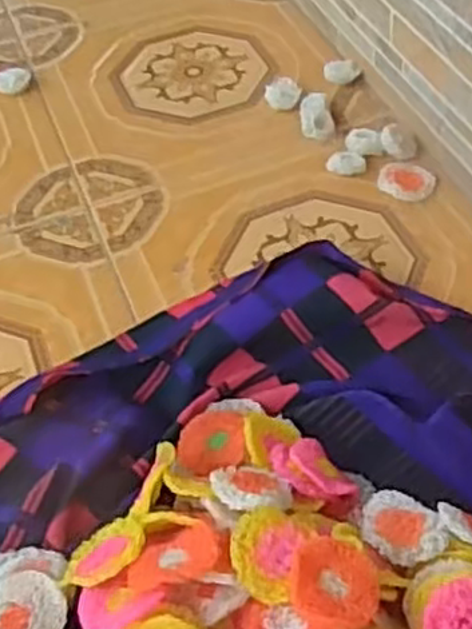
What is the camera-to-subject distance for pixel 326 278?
837 millimetres

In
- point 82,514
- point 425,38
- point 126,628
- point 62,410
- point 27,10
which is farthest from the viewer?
point 27,10

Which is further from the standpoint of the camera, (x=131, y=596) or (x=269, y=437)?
(x=269, y=437)

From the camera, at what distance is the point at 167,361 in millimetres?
816

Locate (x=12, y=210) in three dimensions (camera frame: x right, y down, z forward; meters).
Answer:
(-0.248, -0.118, 0.996)

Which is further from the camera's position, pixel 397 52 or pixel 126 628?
pixel 397 52

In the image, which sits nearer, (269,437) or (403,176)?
(269,437)

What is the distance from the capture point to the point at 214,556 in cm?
61.6

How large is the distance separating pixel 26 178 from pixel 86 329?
0.797 feet

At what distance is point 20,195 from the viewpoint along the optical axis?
1.01 m

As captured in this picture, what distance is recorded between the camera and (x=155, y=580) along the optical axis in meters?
0.62

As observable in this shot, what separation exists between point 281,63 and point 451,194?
33.0cm

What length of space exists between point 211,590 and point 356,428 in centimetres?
20.7

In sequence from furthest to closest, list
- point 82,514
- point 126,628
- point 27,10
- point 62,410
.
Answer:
point 27,10
point 62,410
point 82,514
point 126,628

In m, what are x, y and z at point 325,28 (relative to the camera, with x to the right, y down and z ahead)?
(0.119, -0.384, 1.140)

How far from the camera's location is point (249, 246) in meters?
0.94

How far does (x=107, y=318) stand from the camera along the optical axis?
0.89 metres

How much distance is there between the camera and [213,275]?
912mm

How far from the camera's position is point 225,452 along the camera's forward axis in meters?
0.74

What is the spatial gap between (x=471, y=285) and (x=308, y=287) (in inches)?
6.58

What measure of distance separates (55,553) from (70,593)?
0.04 meters

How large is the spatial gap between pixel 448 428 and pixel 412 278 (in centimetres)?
19.0

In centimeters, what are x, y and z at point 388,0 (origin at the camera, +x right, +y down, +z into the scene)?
(17.2, -35.6, 95.6)
